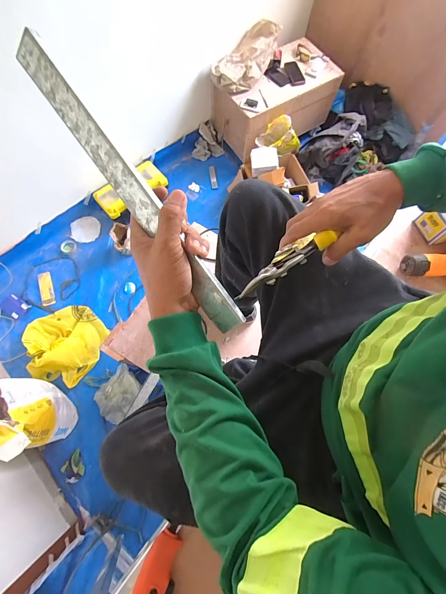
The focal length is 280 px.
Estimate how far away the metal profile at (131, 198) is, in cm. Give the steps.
Endpoints: (21, 40), (235, 327)
Physical size: about 40.9 cm
Apparent size = sqrt((235 - 21)^2 + (327 - 40)^2) = 358 px
Depth = focal length * physical size / apparent size = 280 * 40.9 / 358 = 32.0 cm
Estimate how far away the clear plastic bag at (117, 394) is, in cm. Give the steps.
Endpoints: (135, 376), (100, 414)
Physical size: about 25.4 cm
Apparent size = sqrt((135 - 100)^2 + (414 - 376)^2) = 52 px
Depth = focal length * physical size / apparent size = 280 * 25.4 / 52 = 136.8 cm
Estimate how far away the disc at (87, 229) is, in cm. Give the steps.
Endpoints: (70, 229), (100, 229)
Physical size: about 18.4 cm
Apparent size = 100 - 70 = 30 px
Depth = focal length * physical size / apparent size = 280 * 18.4 / 30 = 171.7 cm
